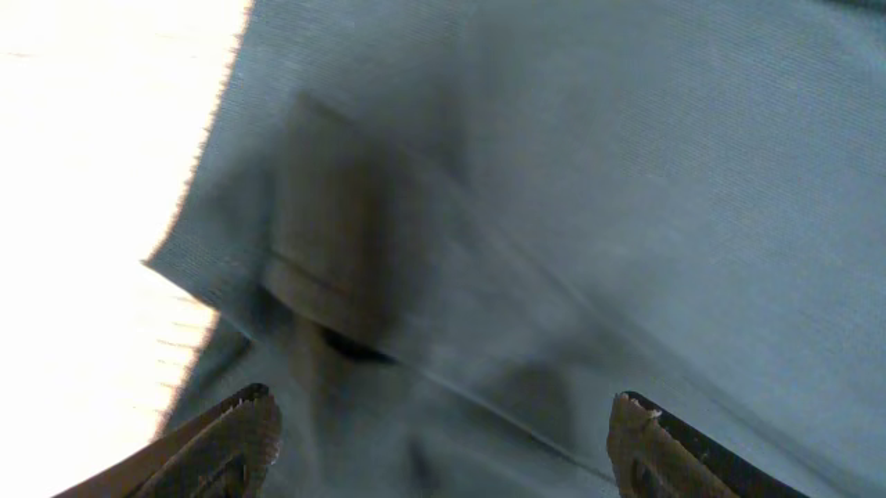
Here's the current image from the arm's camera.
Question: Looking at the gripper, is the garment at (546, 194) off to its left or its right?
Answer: right

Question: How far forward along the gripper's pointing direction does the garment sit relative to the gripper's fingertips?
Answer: 5.5 cm

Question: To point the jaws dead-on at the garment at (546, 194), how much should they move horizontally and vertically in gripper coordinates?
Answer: 3.0 cm to the right / 2.9 cm up

